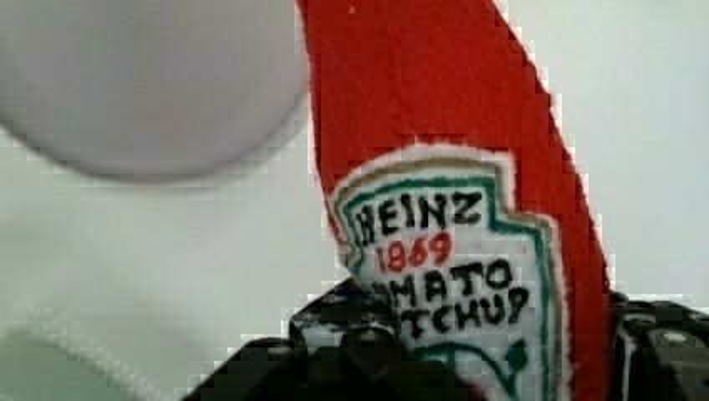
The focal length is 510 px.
Q1. If I'm looking through this camera, how far away is point (561, 278)?
(A) 11.6 cm
(B) 5.5 cm
A1. (A) 11.6 cm

Q2. If I'm looking through this camera, how far away is point (530, 355)?
(A) 11.6 cm
(B) 25.0 cm
A2. (A) 11.6 cm

Q3. If I'm looking through this camera, how far away is point (571, 284)?
(A) 5.7 cm
(B) 11.7 cm
A3. (B) 11.7 cm

Q4. If I'm looking through this camera, how far away is point (360, 336)?
(A) 10.9 cm
(B) 7.7 cm
A4. (A) 10.9 cm

Q5. If I'm looking through this camera, how far away is point (383, 375)?
(A) 63.0 cm
(B) 32.7 cm
(C) 8.8 cm
(D) 17.0 cm
A5. (C) 8.8 cm

